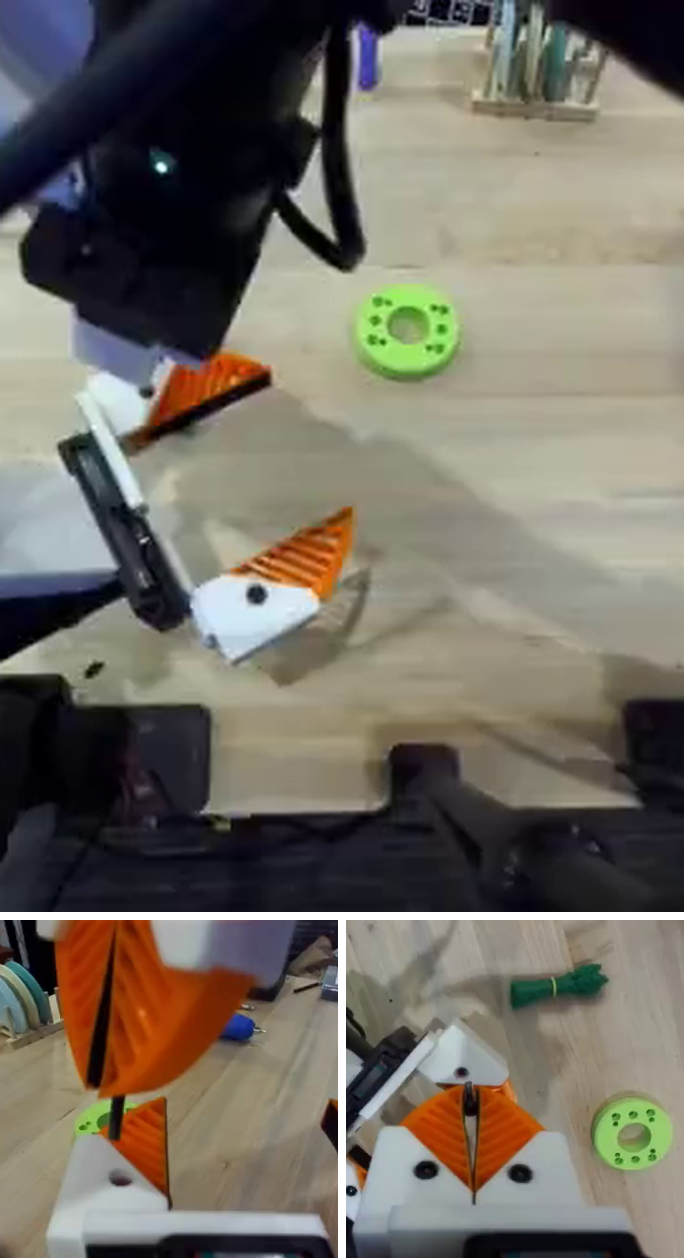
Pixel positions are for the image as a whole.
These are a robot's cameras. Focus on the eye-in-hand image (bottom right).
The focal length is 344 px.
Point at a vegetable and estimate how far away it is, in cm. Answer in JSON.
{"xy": [559, 985], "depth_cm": 36.3}
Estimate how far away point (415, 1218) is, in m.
0.107
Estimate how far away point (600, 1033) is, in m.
0.393
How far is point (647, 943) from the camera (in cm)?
36.8
